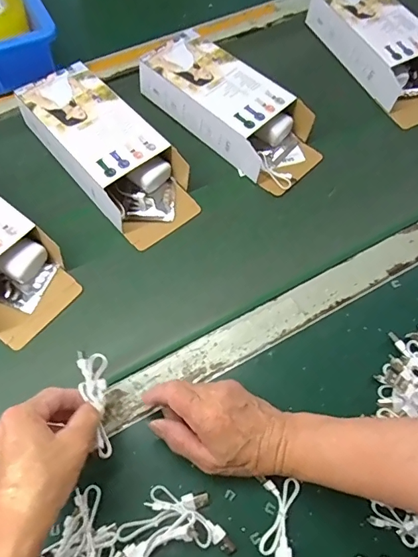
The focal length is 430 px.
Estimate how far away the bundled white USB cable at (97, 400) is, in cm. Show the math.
Opposite edges: (95, 353), (101, 458)
Real span ≈ 9.0 cm
Span in pixels = √((101 − 95)² + (458 − 353)²) = 105 px
Distance = focal length × real span / span in pixels = 430 × 9.0 / 105 = 36.9 cm
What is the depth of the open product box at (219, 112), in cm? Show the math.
Opposite edges: (158, 47), (310, 171)
Real span ≈ 25.7 cm
Span in pixels = √((310 − 158)² + (171 − 47)²) = 196 px
Distance = focal length × real span / span in pixels = 430 × 25.7 / 196 = 56.4 cm
